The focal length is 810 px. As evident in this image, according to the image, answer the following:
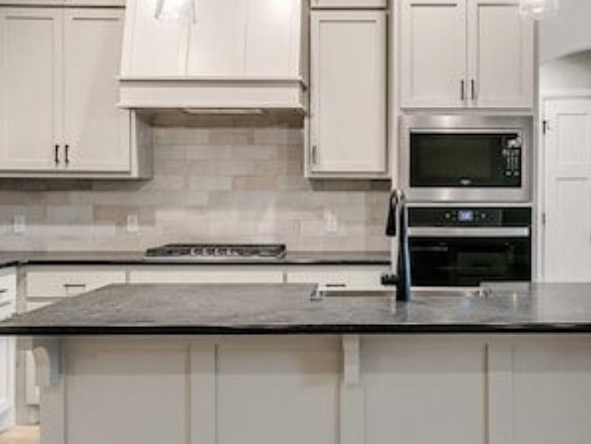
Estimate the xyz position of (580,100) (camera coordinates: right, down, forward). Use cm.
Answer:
(229, -98, 639)

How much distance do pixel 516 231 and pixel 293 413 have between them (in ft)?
7.23

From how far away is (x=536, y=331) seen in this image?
7.04 feet

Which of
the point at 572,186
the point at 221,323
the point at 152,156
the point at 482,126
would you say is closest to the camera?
the point at 221,323

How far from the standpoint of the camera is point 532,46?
4228 mm

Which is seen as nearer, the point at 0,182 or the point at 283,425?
the point at 283,425

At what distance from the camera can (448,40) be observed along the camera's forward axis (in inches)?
168

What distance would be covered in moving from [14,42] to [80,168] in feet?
2.62

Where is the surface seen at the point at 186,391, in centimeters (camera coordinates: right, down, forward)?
(-32, 50, 242)

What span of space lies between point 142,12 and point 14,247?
65.6 inches

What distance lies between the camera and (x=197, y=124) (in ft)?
16.5

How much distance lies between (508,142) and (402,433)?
7.41 ft

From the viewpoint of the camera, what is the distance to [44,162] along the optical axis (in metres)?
4.71

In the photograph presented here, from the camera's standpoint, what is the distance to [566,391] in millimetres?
2367

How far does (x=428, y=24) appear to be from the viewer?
426 centimetres

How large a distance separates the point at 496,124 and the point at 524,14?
1.61 m

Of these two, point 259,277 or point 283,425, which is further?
point 259,277

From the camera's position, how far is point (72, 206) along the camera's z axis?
5054 millimetres

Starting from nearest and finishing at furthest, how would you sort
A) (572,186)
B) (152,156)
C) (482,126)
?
(482,126) < (152,156) < (572,186)

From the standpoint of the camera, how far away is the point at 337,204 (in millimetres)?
4970

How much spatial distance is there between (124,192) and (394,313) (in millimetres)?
3052

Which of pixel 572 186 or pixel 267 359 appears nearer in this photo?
pixel 267 359

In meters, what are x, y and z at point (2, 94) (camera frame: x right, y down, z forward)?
(-1.67, -0.73, 4.71)
